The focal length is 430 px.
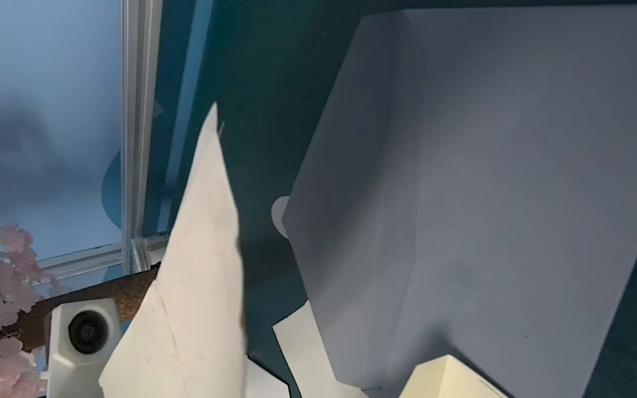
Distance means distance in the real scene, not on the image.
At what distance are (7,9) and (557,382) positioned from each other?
0.448 meters

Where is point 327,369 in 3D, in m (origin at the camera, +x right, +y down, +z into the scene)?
(0.005, 0.124, 0.334)

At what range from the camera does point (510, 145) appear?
0.189 metres

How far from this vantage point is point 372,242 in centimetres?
26.4

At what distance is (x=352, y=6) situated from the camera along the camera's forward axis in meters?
0.251

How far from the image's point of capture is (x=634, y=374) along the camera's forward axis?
16.7cm

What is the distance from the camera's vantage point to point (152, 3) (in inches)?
12.78

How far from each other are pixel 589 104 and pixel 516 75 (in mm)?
27

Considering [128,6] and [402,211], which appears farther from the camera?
[128,6]

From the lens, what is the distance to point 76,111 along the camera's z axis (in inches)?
18.39

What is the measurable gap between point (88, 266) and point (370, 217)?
722 millimetres

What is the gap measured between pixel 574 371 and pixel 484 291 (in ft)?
0.134

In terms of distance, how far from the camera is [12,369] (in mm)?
359

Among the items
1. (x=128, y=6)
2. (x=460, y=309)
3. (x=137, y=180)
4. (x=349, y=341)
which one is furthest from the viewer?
(x=137, y=180)

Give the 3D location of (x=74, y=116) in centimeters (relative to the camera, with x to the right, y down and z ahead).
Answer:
(-29.4, -9.5, 47.3)

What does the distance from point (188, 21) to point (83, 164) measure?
0.261m

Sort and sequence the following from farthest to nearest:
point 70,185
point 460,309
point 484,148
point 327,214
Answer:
point 70,185 > point 327,214 > point 460,309 > point 484,148

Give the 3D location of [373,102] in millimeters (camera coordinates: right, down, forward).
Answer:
(24, -45, 234)

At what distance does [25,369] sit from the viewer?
371 millimetres

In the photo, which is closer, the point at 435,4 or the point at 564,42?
the point at 564,42

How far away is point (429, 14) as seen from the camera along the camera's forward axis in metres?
0.210

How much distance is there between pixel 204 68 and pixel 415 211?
0.309m

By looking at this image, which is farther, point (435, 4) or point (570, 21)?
point (435, 4)
